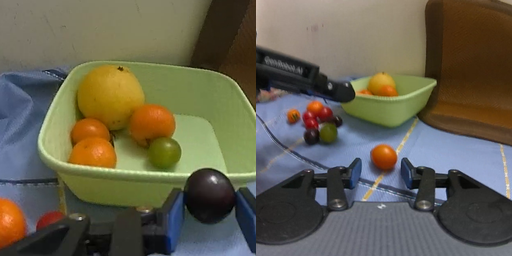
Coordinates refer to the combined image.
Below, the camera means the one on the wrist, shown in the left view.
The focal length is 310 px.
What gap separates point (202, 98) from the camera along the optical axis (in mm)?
325

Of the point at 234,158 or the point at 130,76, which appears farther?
the point at 130,76

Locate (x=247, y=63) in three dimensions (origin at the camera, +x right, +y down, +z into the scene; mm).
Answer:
(139, -78, 336)

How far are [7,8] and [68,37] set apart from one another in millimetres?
72

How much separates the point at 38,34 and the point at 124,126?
129 mm

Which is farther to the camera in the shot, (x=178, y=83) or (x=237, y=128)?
(x=178, y=83)

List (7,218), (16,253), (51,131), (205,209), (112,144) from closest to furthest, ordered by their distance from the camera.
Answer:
1. (16,253)
2. (205,209)
3. (7,218)
4. (51,131)
5. (112,144)

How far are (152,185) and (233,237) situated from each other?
0.082 m

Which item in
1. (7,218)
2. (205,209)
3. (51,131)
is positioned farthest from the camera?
(51,131)

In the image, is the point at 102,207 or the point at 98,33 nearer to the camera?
the point at 102,207

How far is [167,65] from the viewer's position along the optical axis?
0.323 m

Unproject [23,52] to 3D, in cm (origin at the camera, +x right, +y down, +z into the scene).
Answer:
(-11.3, -7.6, 30.1)

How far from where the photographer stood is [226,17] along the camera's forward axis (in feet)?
0.982

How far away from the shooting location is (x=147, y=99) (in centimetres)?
33.3

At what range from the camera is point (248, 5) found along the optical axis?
0.286 meters

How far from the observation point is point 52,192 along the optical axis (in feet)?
0.776

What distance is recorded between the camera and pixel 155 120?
0.863 feet

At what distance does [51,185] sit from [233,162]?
0.160m

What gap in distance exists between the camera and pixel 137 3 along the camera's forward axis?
0.957 feet

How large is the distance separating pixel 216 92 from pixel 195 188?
0.653 feet

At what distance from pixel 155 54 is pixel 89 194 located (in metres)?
0.183

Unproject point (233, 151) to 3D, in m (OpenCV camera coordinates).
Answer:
(0.096, 0.022, 0.267)

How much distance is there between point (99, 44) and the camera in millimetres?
316
